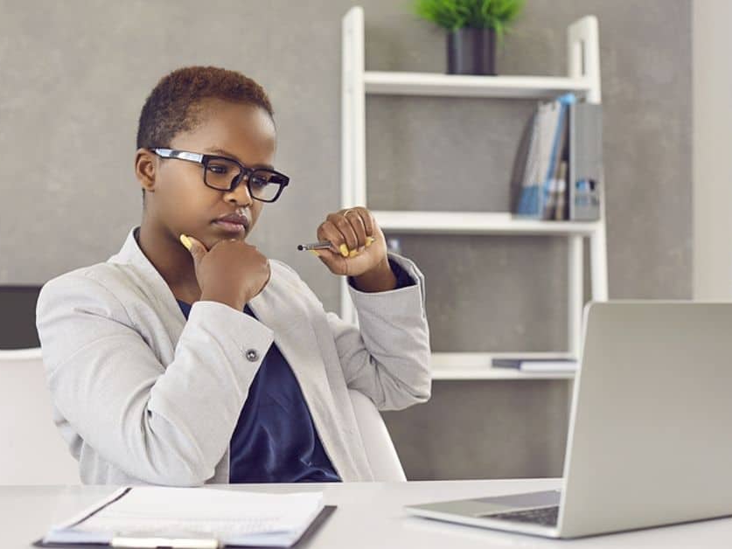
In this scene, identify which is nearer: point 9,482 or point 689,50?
point 9,482

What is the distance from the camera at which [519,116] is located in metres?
3.51

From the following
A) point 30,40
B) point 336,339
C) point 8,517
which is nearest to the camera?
point 8,517

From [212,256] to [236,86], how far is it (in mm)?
304

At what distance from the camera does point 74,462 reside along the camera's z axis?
1792 mm

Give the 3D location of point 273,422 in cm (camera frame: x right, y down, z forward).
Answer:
(-12, 19, 150)

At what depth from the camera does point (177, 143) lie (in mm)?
1547

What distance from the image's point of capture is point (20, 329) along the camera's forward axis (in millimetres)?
3047

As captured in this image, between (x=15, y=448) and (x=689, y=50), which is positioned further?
(x=689, y=50)

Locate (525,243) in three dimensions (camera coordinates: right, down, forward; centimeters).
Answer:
(48, -9, 353)

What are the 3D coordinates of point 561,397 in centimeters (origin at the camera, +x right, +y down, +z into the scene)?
(60, 38, 356)

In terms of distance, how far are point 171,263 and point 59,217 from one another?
176cm

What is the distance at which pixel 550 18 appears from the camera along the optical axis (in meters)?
3.54

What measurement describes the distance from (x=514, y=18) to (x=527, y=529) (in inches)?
108

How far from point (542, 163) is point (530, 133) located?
0.13 metres

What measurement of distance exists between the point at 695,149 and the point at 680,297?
47cm

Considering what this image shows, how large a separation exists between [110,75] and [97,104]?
0.09 metres

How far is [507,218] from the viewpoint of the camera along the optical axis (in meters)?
3.27

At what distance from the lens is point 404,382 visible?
169cm

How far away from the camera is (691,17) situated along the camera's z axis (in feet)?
12.0

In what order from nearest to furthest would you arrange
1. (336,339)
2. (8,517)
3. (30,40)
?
(8,517) < (336,339) < (30,40)

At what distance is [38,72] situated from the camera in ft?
10.5

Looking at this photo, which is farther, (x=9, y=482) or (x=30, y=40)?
(x=30, y=40)
